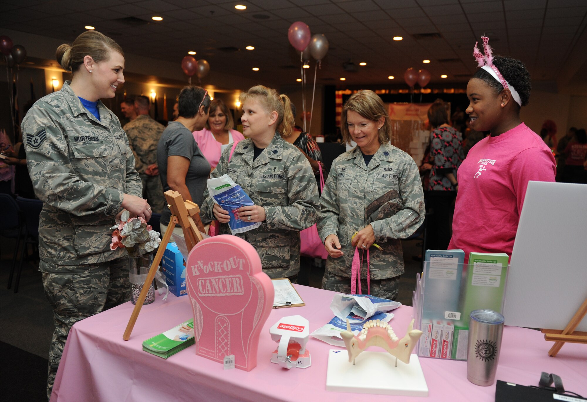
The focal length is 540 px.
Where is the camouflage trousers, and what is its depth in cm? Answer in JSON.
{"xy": [375, 285], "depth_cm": 225.8}
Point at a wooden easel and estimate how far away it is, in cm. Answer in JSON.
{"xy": [191, 239], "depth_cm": 160.1}
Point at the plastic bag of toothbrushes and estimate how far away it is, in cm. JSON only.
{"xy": [340, 326], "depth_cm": 164.4}
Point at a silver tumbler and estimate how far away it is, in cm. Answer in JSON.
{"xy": [483, 346], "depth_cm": 132.7}
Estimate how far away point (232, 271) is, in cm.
141.2
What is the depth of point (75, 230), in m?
2.06
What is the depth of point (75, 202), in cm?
195.7
